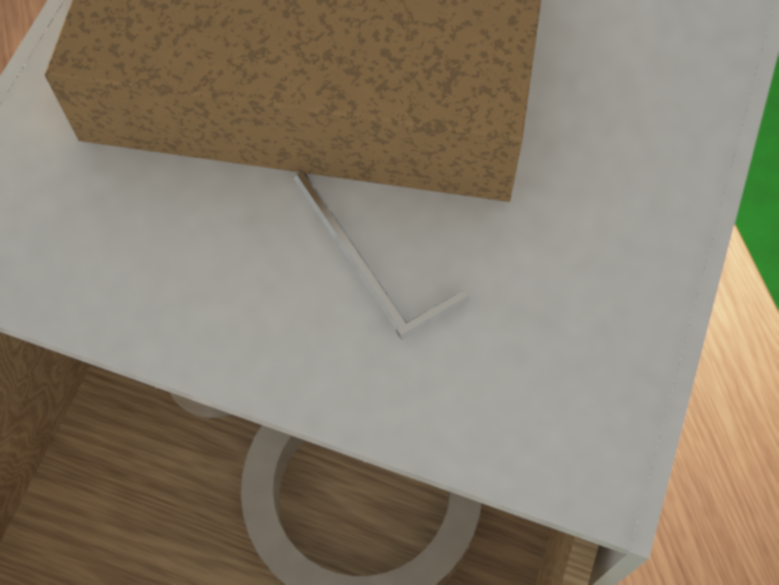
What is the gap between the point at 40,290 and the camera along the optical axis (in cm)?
34.2

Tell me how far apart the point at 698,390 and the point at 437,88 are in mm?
719

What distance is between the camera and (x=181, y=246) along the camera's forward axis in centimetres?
34.8

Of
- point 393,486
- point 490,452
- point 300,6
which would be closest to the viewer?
point 490,452

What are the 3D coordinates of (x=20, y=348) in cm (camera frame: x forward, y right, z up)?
(41.7, -14.9, -2.3)

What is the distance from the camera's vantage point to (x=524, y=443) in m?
0.319

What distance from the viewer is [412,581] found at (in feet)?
1.391

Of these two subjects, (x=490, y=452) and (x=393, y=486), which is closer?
(x=490, y=452)

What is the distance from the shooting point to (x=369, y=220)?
1.153ft

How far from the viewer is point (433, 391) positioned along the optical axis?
326mm

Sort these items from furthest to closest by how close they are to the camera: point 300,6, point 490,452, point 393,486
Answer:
1. point 393,486
2. point 300,6
3. point 490,452

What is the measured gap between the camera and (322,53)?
331 millimetres

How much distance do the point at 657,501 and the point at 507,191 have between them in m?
0.111

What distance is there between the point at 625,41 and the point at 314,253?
14.3 cm

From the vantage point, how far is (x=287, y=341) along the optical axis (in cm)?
33.4

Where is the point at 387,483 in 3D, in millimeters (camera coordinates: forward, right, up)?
(465, -1, -86)

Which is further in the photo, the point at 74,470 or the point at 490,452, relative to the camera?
the point at 74,470

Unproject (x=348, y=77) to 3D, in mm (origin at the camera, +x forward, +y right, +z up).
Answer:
(327, -13, 68)

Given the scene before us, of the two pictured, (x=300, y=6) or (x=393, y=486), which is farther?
(x=393, y=486)

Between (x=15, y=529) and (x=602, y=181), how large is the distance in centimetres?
29.7

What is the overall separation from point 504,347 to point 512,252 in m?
0.035

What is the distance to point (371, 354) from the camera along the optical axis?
332 mm
